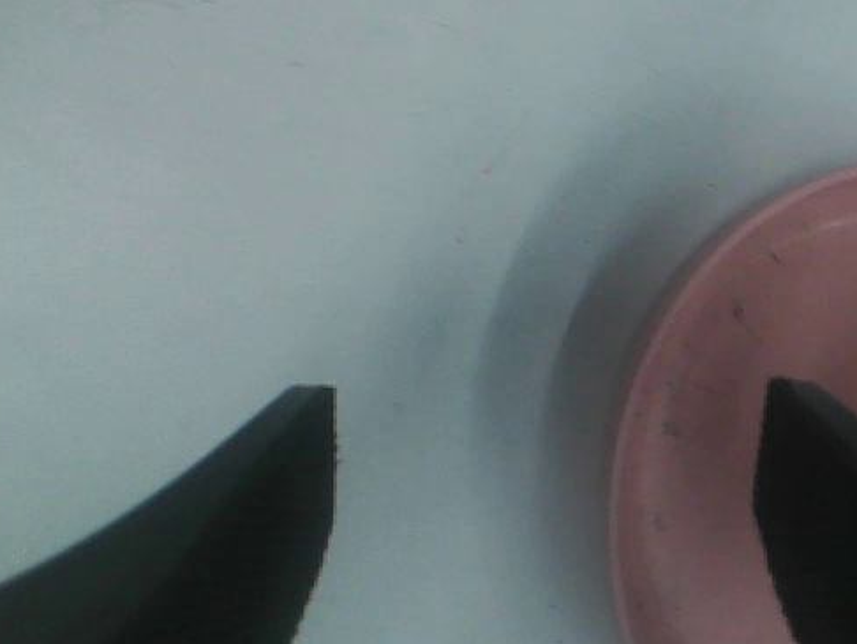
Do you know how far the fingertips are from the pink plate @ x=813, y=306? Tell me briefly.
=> From the fingertips, the distance to the pink plate @ x=813, y=306 comes to 6.7 in.
